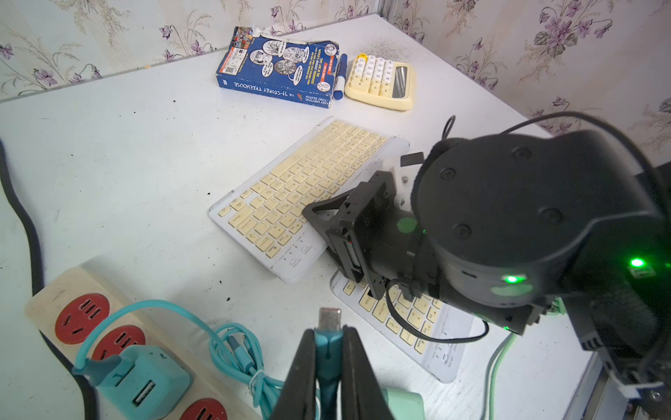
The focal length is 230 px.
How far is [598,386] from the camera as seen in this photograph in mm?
248

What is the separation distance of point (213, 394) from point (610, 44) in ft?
2.474

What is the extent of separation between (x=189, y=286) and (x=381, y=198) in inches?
8.52

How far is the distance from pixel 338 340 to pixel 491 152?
0.097 metres

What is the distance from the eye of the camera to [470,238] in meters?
0.092

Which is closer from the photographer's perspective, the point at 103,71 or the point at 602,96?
the point at 103,71

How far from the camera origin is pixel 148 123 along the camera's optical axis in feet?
1.156

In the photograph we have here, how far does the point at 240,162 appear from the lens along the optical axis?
0.335 meters

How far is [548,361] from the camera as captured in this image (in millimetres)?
254

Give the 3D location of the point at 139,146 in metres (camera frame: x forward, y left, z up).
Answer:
(0.329, 0.269, 0.078)

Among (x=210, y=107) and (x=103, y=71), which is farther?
(x=103, y=71)

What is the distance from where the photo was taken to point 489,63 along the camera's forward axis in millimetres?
569

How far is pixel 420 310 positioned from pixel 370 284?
0.304 feet

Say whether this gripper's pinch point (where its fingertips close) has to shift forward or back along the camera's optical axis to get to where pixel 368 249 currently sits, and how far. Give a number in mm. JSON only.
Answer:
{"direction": "forward", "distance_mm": 93}

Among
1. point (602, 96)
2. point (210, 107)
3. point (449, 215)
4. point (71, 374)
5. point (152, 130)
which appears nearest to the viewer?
point (449, 215)

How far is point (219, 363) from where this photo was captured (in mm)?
205

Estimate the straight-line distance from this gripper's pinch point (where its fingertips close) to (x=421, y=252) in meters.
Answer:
0.100

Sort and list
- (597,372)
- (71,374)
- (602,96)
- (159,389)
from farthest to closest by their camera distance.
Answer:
(602,96)
(597,372)
(71,374)
(159,389)

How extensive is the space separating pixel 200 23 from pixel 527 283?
2.048ft

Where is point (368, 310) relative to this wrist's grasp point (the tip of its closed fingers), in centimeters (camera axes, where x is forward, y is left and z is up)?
(16.0, -4.0, -5.5)

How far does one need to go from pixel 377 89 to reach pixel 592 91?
42.9 cm

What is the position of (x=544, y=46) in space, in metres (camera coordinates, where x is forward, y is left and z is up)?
(0.483, -0.438, 0.307)

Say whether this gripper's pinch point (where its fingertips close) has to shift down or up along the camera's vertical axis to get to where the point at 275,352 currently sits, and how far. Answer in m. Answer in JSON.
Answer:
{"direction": "down", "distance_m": 0.081}

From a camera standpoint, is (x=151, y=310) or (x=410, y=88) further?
(x=410, y=88)

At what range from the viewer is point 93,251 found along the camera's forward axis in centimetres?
25.4

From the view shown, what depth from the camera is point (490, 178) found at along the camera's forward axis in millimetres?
98

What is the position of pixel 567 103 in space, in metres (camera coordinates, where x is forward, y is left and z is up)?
(0.492, -0.494, 0.203)
